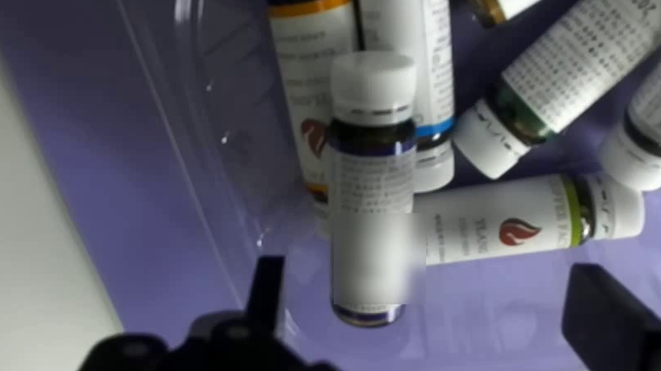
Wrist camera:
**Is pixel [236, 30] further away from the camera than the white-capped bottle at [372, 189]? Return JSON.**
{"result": true}

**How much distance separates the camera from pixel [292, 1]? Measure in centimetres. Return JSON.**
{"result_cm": 16.3}

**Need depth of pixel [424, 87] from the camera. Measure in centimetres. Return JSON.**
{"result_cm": 16.5}

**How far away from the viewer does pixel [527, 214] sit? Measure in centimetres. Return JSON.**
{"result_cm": 18.7}

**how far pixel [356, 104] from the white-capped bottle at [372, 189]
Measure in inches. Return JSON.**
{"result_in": 0.9}

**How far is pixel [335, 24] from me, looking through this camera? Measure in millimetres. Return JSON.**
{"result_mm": 162}

